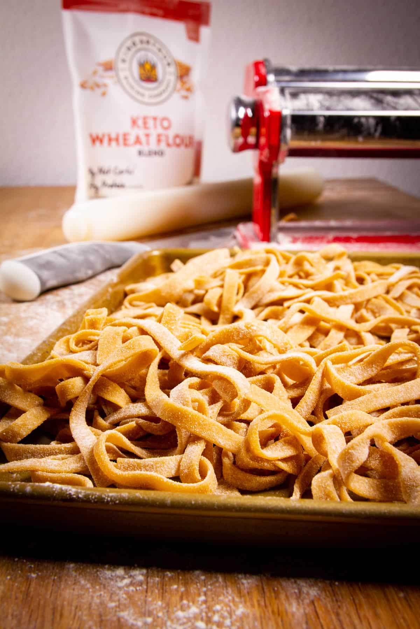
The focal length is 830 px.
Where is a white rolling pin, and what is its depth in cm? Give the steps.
Pixel: (179, 206)
Edge pixels: (62, 227), (323, 183)
Size in the image = sqrt((323 - 62)^2 + (227 - 183)^2) = 265 px
Actual size ≈ 28.0 cm
Distance = focal length * actual size / size in the image = 830 * 28.0 / 265 = 87.7 cm
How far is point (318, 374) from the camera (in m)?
0.56
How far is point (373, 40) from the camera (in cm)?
118.8
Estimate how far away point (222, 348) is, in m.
0.56
